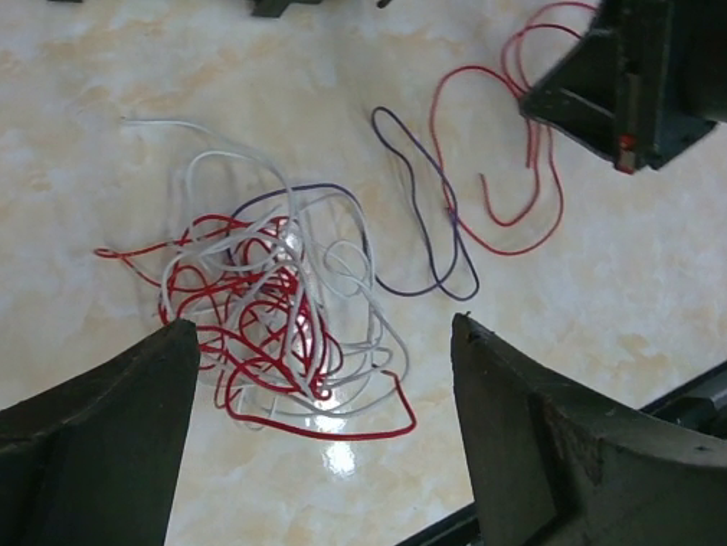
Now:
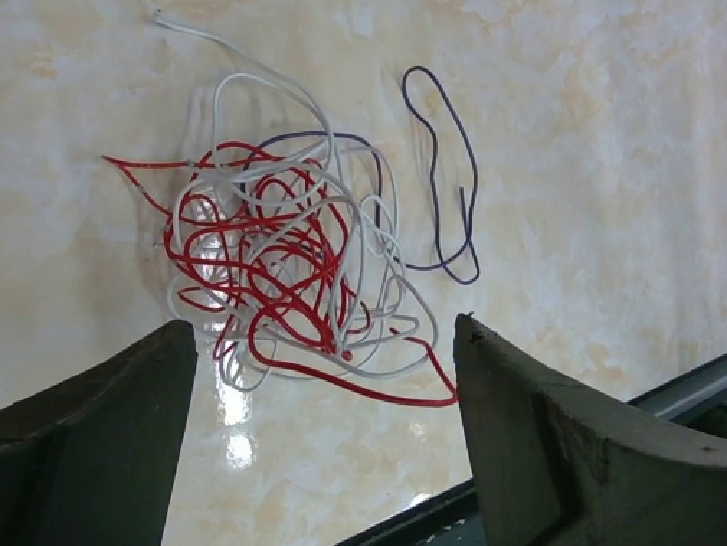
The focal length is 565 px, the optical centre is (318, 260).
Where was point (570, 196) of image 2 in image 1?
[576, 192]
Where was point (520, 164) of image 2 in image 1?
[512, 172]
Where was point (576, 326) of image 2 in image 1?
[602, 320]
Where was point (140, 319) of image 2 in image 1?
hidden
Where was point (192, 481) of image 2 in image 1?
[219, 516]
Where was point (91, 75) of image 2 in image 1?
[80, 180]
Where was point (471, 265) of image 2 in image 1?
[470, 280]
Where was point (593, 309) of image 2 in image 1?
[620, 299]
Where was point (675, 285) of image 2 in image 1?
[719, 260]
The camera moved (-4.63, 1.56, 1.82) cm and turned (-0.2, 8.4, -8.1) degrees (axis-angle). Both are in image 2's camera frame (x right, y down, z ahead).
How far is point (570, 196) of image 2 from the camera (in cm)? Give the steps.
In image 1: (576, 192)
Lens distortion: small
Corrected for the turn = (576, 192) rotated by (0.2, -8.4, 8.1) degrees = (488, 223)
Shift in x = 488 - 570 = -82 px
Pixels from centre = 488 - 318 = 170 px
Depth = (focal length * move right - pixels from centre * move ahead) / shift = (565 * (-4.63) - 170 * 1.82) / (-82) = (-2615.95 - 309.4) / (-82) = -2925.35 / (-82) = 35.7 cm
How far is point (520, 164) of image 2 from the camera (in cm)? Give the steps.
In image 1: (512, 172)
Lens distortion: small
Corrected for the turn = (512, 172) rotated by (0.2, -8.4, 8.1) degrees = (434, 195)
Shift in x = 434 - 520 = -86 px
Pixels from centre = 434 - 318 = 116 px
Depth = (focal length * move right - pixels from centre * move ahead) / shift = (565 * (-4.63) - 116 * 1.82) / (-86) = (-2615.95 - 211.12) / (-86) = -2827.07 / (-86) = 32.9 cm
